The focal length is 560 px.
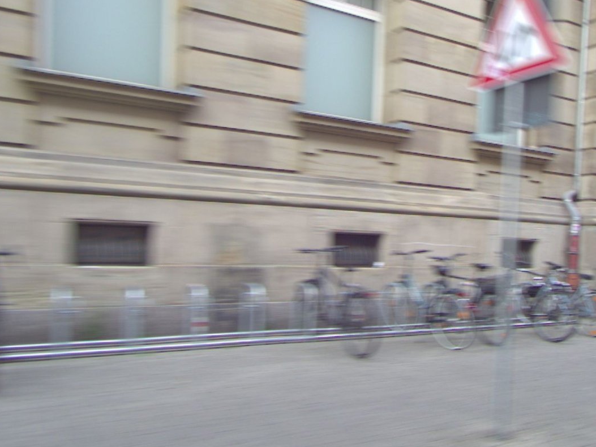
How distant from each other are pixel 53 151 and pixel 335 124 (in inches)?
145

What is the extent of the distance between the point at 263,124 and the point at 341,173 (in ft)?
4.61

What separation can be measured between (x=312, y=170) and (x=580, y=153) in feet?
18.4

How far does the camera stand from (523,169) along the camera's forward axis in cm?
1006

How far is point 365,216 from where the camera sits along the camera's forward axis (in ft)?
26.6

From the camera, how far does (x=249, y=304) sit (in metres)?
7.20

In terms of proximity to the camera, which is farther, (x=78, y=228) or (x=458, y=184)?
(x=458, y=184)

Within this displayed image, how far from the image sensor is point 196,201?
698cm

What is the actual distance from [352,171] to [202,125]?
92.4 inches

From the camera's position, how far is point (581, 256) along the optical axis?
9.96m

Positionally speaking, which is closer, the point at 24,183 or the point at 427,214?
the point at 24,183

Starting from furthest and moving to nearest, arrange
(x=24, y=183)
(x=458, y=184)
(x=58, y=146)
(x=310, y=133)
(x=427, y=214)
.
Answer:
1. (x=458, y=184)
2. (x=427, y=214)
3. (x=310, y=133)
4. (x=58, y=146)
5. (x=24, y=183)

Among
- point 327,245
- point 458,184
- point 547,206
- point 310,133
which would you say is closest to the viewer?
point 327,245

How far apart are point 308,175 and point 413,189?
73.8 inches

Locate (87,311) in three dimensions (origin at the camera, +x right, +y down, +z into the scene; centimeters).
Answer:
(-237, 96, 641)

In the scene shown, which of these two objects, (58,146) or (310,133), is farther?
(310,133)

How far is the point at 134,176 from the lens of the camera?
22.3 ft

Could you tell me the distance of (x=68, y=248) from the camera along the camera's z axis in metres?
6.69

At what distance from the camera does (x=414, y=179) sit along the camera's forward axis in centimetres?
887

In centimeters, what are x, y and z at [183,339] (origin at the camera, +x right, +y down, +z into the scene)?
(-135, 132, 662)

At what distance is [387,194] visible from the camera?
846cm

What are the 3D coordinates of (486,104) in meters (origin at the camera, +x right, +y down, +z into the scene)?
(1.41, -0.85, 4.14)

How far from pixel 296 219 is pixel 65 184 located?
286 cm
